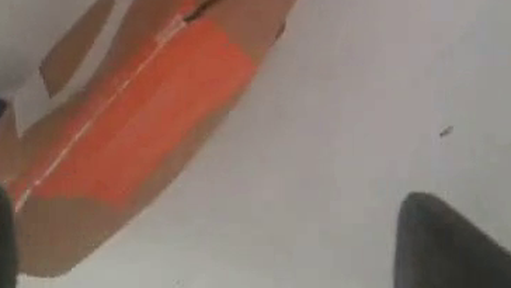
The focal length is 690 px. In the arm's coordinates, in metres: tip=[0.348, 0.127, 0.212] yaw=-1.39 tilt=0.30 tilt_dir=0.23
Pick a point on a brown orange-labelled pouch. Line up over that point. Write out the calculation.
Brown orange-labelled pouch: pixel (157, 61)
Where the gripper would land: (201, 98)
Offset right in the picture ~ -0.012 m
Offset up in the picture ~ 0.027 m
Picture right, in the arm's axes = (cos(yaw), sin(yaw)) = (cos(-1.39), sin(-1.39)) = (0.180, -0.984)
Picture up, in the arm's axes = (-sin(yaw), cos(yaw)) = (0.984, 0.180)
Move = offset right * picture right + offset up * picture up = -0.012 * (0.180, -0.984) + 0.027 * (0.984, 0.180) = (0.024, 0.017) m
New position = tip + move = (0.348, 0.127) + (0.024, 0.017) = (0.372, 0.144) m
Length of the move = sqrt(0.024**2 + 0.017**2) = 0.029 m
Lined up before the move (within 0.02 m)? 0.029 >= 0.02, so no
